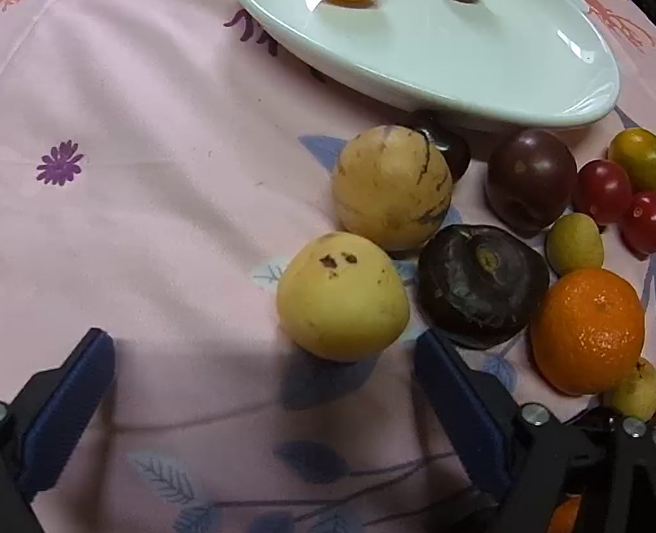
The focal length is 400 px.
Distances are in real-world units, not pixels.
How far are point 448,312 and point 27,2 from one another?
376mm

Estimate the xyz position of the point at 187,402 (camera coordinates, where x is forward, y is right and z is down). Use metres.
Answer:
(0.112, -0.042, 0.043)

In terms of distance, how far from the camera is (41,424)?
2.43 inches

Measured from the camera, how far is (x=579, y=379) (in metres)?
0.11

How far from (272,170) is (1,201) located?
125 mm

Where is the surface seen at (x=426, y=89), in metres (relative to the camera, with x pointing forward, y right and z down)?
(0.138, 0.039, -0.066)

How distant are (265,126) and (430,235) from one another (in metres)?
0.09

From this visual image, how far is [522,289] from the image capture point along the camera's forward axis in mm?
121

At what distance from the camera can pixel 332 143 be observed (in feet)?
0.54

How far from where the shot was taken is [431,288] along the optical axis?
0.12m

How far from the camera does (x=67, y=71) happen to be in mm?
169

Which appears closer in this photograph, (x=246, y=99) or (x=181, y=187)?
(x=181, y=187)

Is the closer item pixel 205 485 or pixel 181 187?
pixel 205 485

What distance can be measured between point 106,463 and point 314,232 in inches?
4.19

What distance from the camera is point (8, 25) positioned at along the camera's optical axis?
18.9 centimetres

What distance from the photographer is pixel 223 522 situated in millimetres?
98

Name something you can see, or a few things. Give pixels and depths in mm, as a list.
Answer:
- wrinkled dark fruit (481,286): 119 mm
- small yellow fruit (341,299): 100 mm
- tangerine (591,331): 107 mm

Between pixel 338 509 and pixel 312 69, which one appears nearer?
pixel 338 509
